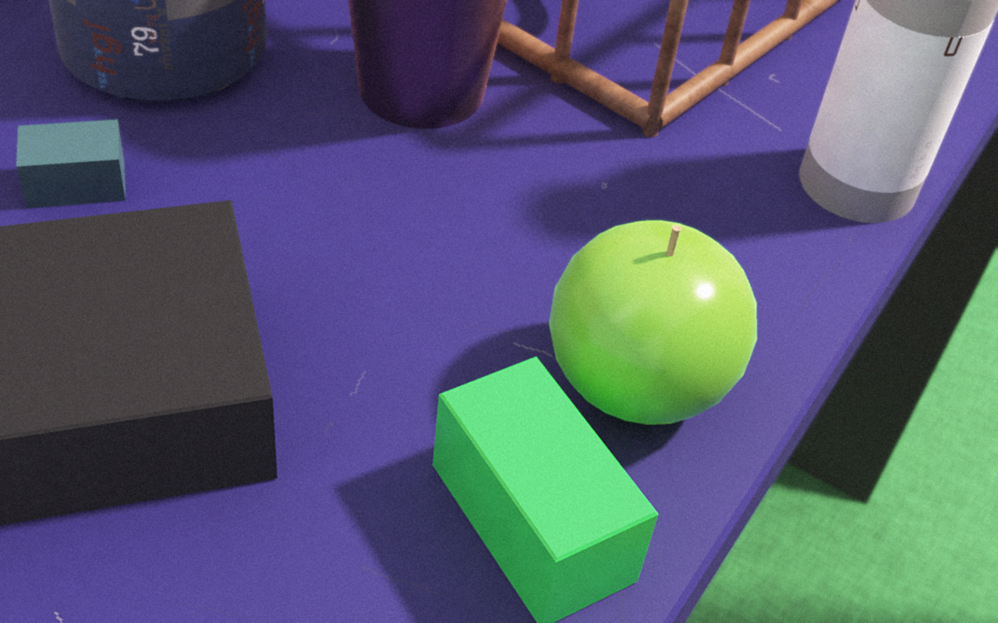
What's the z-distance of the block located at x=541, y=490 from the camera? (Unit: cm) Roughly is fine.
Answer: Close to 34 centimeters.
In this picture, how far from the camera is pixel x=299, y=177? (Unit: cm) Roughly is fine.
Answer: 47 centimeters or so.
I want to know how far pixel x=498, y=349 is from the camera. (Unit: cm) Roughly is fine.
Answer: About 42 centimeters from the camera.
Work out how far pixel x=815, y=142 is from the camera's viewpoint. (Unit: cm) Roughly is fine.
Answer: Roughly 48 centimeters.
How far is pixel x=20, y=216 located from the block located at x=541, y=490? (Unit: cm) Roughly is fine.
Answer: Straight line: 22 centimeters.
Calculate the distance from pixel x=299, y=177 to pixel x=178, y=64. (Unit: cm) Roughly is fine.
Answer: About 6 centimeters.
